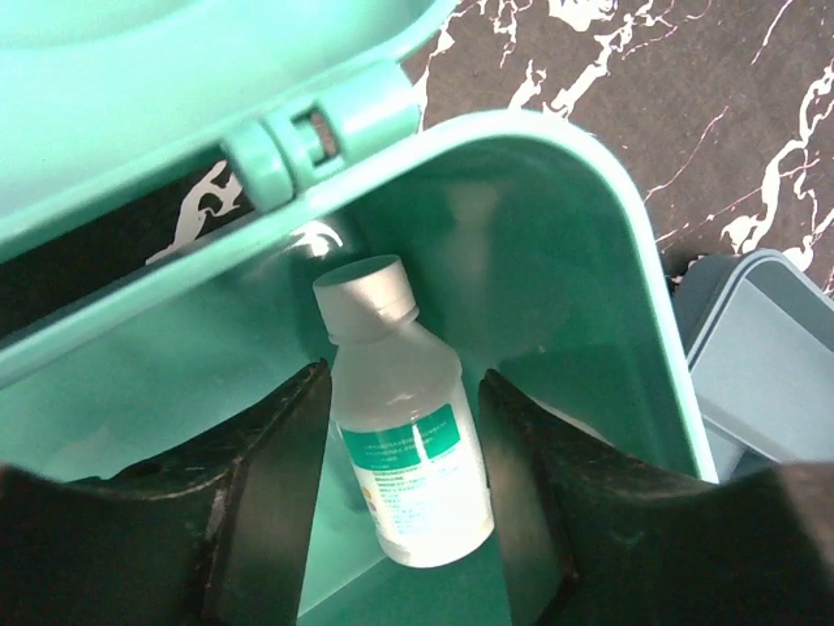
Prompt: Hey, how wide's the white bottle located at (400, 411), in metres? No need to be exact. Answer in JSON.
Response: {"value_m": 0.04}

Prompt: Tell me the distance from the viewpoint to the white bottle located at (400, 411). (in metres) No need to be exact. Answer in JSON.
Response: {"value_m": 0.15}

